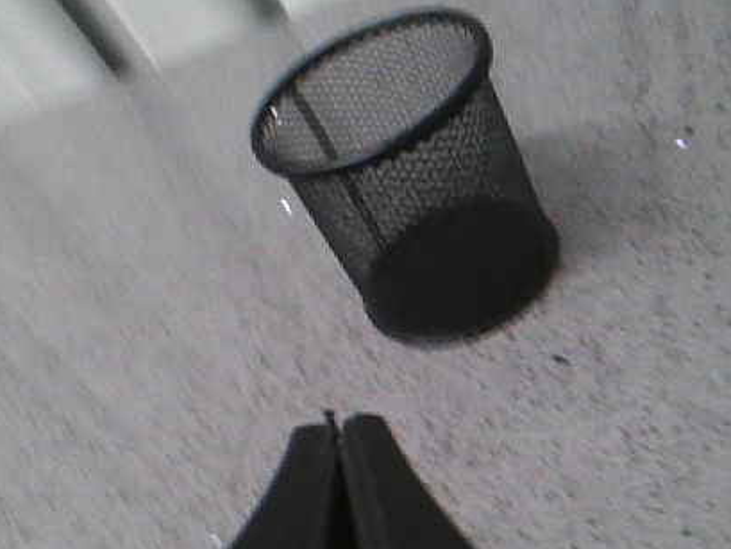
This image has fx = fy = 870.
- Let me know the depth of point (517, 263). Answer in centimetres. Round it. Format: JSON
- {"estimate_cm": 32}
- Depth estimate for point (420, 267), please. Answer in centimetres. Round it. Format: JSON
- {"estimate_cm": 30}
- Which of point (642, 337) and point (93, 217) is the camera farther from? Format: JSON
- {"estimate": "point (93, 217)"}
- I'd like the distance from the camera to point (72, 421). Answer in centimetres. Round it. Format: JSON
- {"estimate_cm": 39}
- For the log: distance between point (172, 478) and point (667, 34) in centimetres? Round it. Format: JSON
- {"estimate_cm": 29}
